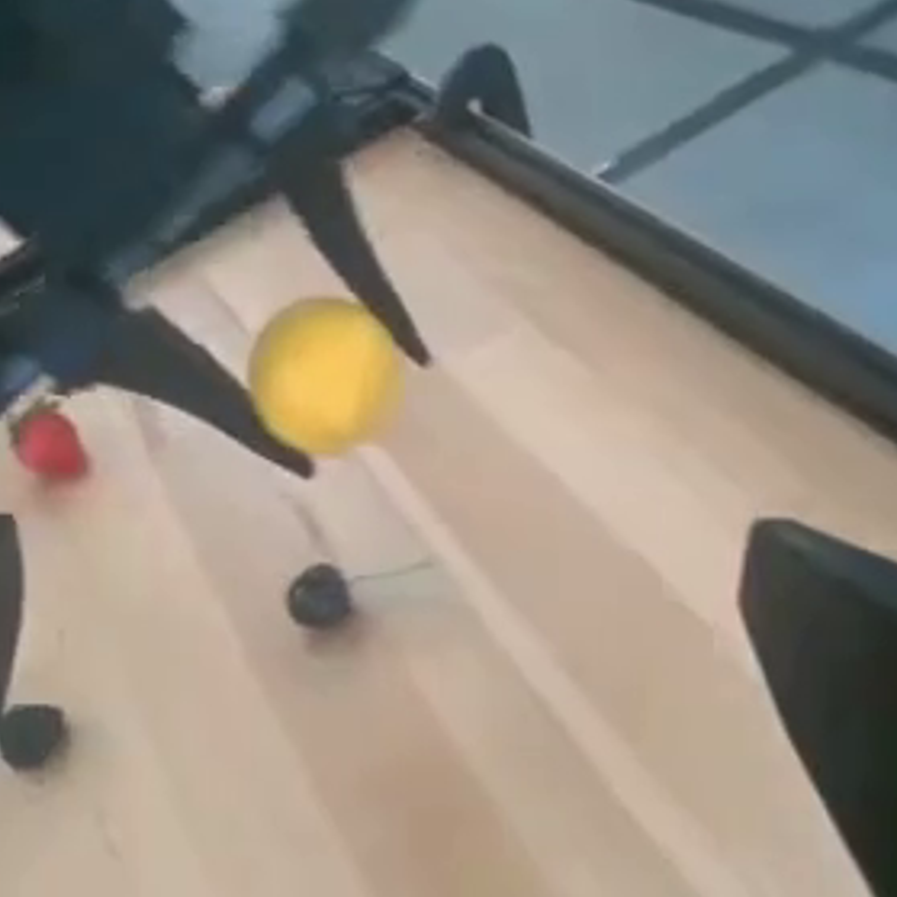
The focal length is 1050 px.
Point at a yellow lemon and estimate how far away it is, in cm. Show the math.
Pixel: (326, 364)
Edge pixels: (270, 430), (379, 321)
Span in the image = √((379 - 270)² + (430 - 321)²) = 154 px
Actual span ≈ 4.4 cm
Distance from the camera = focal length · actual span / span in the image = 1050 · 4.4 / 154 = 30.0 cm
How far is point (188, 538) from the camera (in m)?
0.470
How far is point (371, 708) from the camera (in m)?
0.375
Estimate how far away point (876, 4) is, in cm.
226.9
